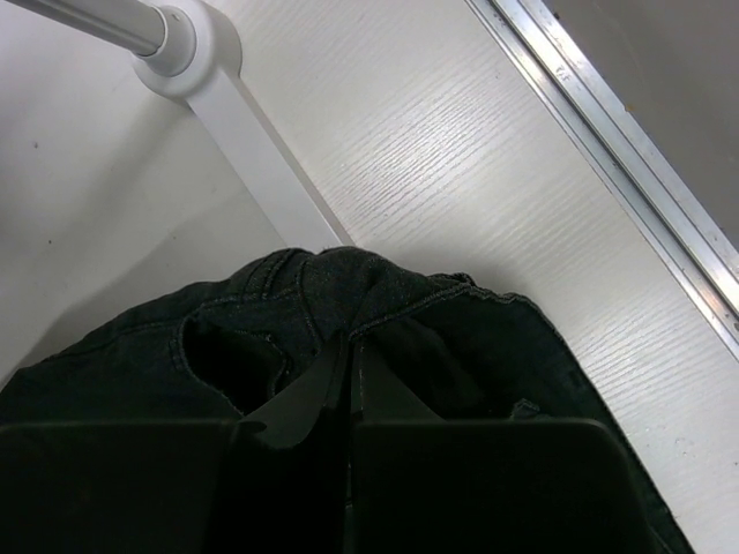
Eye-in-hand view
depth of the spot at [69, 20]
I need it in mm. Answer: About 188mm.
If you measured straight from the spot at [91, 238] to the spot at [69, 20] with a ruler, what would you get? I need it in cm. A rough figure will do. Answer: About 15cm.
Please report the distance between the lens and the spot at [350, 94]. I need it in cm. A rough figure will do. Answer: About 26cm.
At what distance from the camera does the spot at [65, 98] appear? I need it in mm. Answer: About 293mm.
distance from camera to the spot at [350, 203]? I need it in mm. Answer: About 268mm.
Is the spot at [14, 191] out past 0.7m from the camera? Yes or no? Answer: No.
